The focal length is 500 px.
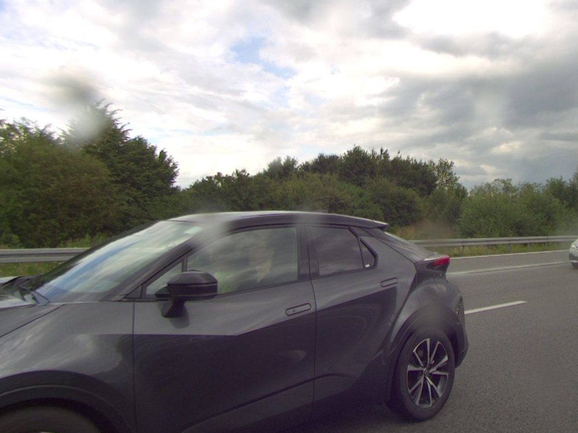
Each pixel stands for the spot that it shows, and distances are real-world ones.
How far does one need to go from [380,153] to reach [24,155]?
5011 centimetres

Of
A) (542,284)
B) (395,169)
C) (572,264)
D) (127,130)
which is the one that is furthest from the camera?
(395,169)

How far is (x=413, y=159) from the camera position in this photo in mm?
71017

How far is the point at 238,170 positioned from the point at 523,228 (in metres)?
18.4

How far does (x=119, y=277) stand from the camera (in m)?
3.69

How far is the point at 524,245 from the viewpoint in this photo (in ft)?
88.0

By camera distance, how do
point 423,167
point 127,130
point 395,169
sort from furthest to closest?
point 423,167, point 395,169, point 127,130

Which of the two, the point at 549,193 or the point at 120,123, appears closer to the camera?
the point at 120,123

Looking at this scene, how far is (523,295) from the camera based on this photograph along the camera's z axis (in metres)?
9.57

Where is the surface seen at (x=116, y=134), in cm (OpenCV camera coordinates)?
(-989, -454, 2988)

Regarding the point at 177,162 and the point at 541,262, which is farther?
the point at 177,162

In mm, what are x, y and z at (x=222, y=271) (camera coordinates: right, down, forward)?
(-582, 471, 4504)

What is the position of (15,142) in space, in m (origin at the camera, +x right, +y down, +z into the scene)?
(-12.66, -3.34, 24.58)

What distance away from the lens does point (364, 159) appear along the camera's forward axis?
66377mm

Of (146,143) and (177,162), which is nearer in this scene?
(146,143)

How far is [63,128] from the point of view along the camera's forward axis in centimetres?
2942

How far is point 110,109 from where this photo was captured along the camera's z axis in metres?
31.5

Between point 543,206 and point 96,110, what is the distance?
98.5ft

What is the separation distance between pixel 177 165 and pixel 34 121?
383 inches

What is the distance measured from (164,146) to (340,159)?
34333mm

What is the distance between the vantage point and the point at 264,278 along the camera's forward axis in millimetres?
4384

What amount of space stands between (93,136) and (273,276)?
1107 inches

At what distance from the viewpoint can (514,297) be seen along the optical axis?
371 inches
